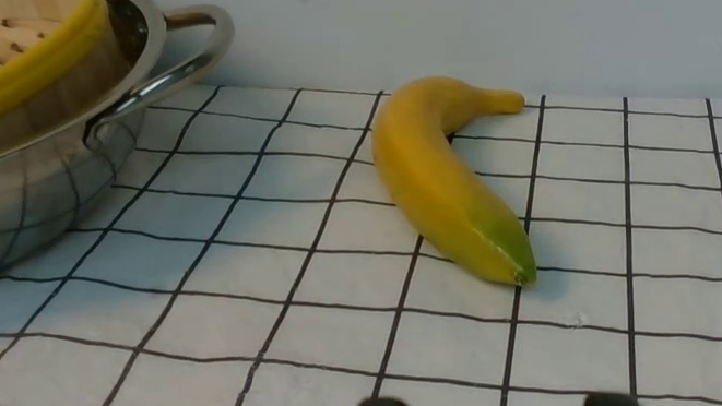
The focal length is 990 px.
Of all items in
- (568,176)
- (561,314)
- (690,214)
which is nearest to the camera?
(561,314)

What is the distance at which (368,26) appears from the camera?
580 millimetres

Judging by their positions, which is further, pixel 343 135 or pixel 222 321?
pixel 343 135

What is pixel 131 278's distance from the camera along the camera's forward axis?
44.9cm

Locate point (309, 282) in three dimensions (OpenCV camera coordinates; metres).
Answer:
(-0.022, 0.035, 0.439)

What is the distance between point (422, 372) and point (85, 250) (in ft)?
0.589

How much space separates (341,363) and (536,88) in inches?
10.40

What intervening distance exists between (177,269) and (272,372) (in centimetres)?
8.9

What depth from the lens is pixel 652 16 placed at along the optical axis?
0.551 metres

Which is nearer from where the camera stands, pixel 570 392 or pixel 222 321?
pixel 570 392

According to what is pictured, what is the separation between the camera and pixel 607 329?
39.5 cm

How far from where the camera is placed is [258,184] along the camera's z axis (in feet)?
1.697

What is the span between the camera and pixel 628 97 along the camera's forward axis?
1.903 ft

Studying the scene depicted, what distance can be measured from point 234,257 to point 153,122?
155 mm

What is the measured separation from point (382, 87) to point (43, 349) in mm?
269

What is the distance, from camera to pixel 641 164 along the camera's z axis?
511mm

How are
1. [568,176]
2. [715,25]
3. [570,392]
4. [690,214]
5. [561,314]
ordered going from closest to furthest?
1. [570,392]
2. [561,314]
3. [690,214]
4. [568,176]
5. [715,25]

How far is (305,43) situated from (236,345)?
0.797ft

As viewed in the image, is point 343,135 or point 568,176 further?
point 343,135

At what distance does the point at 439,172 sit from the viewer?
0.455 metres

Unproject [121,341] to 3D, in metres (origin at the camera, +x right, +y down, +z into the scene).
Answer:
(-0.095, 0.056, 0.412)

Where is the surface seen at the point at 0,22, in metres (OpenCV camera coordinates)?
(-0.197, -0.100, 0.573)

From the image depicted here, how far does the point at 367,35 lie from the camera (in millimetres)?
584
